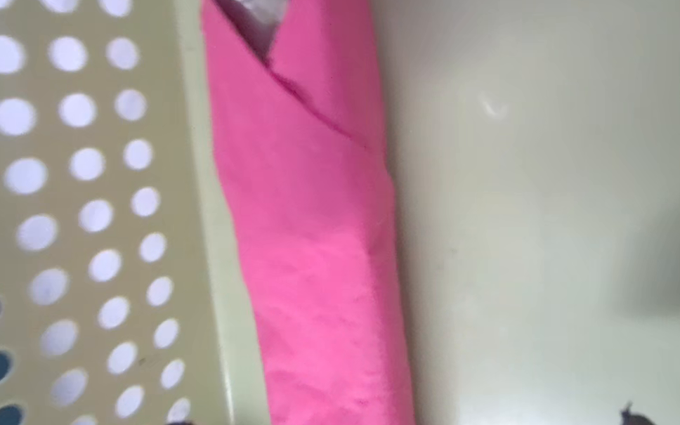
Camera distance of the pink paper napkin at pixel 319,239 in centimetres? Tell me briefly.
12.0 centimeters.

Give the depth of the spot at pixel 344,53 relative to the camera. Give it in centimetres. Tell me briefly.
Approximately 10.6 centimeters.

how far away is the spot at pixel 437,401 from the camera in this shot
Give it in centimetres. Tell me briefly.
Close to 14.3 centimeters.

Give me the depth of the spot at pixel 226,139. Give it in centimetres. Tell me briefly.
Roughly 13.2 centimeters.

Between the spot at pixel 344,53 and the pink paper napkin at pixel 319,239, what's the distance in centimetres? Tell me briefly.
My estimate is 4.3 centimeters.

